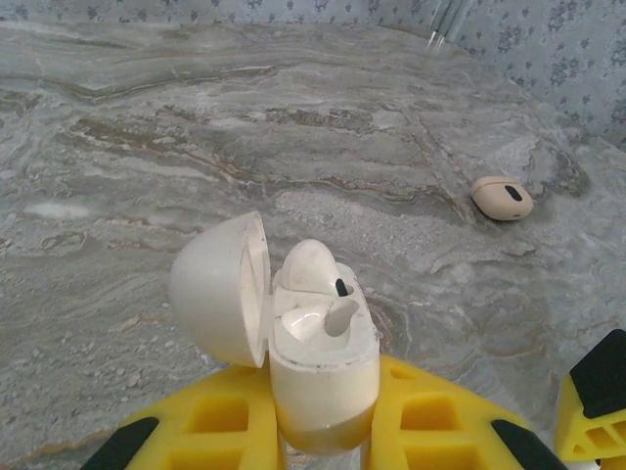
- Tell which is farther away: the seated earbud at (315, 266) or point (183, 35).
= point (183, 35)
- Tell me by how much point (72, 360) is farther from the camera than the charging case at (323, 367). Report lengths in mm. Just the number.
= 117
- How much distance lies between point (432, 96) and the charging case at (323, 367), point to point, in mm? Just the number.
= 498
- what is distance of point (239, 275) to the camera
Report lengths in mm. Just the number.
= 60
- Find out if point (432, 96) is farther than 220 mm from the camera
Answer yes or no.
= yes
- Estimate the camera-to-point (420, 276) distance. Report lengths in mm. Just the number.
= 272
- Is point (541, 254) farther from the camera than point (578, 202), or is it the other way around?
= point (578, 202)
